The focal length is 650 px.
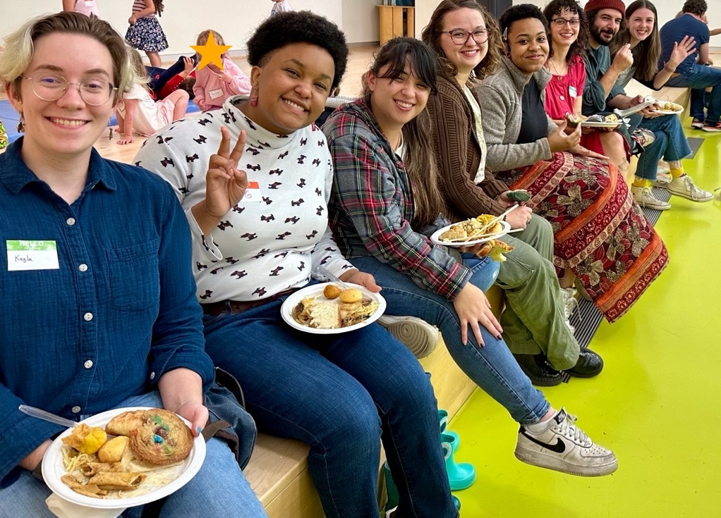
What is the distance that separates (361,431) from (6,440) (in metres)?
0.71

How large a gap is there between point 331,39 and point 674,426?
5.88ft

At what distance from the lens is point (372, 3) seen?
14.0 metres

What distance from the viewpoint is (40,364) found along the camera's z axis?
120cm

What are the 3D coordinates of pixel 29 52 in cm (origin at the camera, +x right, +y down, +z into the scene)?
(-60, -38, 119)

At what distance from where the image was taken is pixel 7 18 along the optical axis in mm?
8369

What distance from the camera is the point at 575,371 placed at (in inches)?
105

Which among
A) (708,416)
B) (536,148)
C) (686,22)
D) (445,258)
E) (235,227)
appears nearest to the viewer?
(235,227)

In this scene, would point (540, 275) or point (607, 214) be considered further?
point (607, 214)

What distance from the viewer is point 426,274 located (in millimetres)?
2007

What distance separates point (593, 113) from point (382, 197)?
2768mm

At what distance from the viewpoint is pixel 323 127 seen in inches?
85.3

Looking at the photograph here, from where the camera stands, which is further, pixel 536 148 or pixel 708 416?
pixel 536 148

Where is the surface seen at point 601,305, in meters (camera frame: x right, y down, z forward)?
(1.09, 0.21, 2.96)

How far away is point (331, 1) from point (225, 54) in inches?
342

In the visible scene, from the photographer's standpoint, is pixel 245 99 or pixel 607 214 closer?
pixel 245 99

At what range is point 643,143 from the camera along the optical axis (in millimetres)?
4367

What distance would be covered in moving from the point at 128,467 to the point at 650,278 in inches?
100

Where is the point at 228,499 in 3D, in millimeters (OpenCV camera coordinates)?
(-238, 434, 1178)

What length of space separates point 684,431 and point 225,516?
1.82 m

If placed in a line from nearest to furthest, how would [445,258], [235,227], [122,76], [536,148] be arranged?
[122,76] → [235,227] → [445,258] → [536,148]

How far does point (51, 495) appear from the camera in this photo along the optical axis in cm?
107

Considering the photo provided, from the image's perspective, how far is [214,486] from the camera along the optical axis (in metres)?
1.19
